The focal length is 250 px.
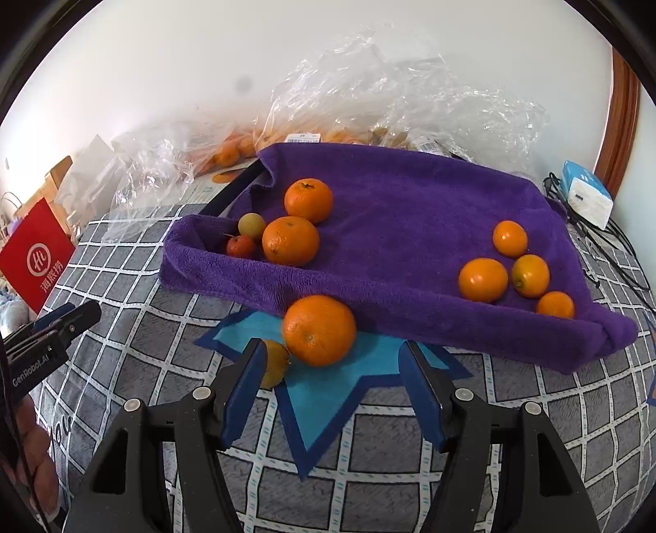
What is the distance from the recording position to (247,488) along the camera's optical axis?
0.299ft

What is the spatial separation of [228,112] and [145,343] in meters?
0.43

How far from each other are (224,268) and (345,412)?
11.3cm

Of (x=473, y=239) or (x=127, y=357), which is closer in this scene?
(x=127, y=357)

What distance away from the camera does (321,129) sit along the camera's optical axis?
0.31m

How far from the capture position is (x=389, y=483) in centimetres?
9.3

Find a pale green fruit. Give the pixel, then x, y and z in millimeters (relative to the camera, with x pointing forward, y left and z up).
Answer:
(252, 225), at (196, 66, 44)

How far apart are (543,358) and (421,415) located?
0.373 ft

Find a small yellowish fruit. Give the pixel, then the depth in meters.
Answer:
(275, 364), 0.127 meters

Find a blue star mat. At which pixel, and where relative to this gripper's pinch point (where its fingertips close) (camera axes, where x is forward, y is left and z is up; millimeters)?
(312, 414), offset (-7, 12, -36)

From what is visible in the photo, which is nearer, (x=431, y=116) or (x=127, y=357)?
(x=127, y=357)

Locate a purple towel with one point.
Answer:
(410, 212)

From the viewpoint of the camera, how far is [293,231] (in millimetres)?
170

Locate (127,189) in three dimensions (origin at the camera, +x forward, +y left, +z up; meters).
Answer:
(0.258, 0.297, 0.131)

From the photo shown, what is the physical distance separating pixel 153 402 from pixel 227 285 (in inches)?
3.85

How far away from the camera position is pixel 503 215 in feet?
0.74

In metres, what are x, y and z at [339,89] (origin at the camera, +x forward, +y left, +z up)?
(0.299, -0.010, 0.283)

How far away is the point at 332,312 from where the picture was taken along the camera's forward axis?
0.13 meters

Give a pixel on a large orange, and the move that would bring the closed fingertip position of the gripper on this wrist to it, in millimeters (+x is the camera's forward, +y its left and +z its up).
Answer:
(319, 330), offset (-5, 8, 11)

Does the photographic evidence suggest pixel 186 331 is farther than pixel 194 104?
No

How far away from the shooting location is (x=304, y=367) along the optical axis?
0.462ft

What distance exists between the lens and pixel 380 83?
28.6cm
